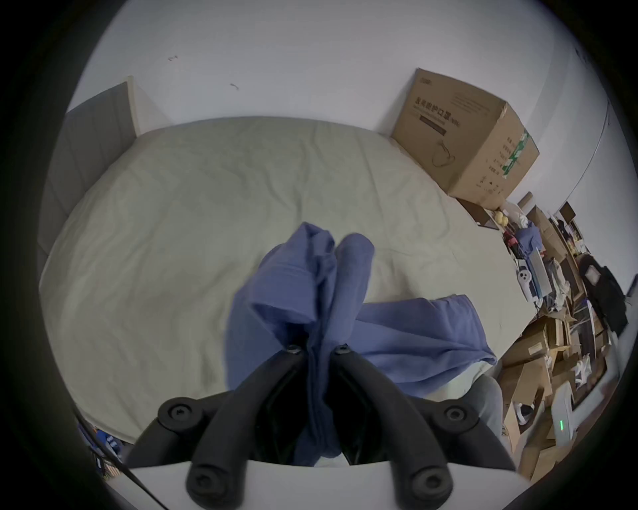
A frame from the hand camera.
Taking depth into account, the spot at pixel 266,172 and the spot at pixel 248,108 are 64 cm apart.
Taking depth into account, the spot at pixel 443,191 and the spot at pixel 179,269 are 90 cm apart.
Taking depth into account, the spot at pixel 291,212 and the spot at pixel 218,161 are 29 cm apart.
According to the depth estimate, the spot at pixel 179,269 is 24 cm from the camera.
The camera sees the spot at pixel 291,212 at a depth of 36 cm.
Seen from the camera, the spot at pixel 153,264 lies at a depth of 23 cm.
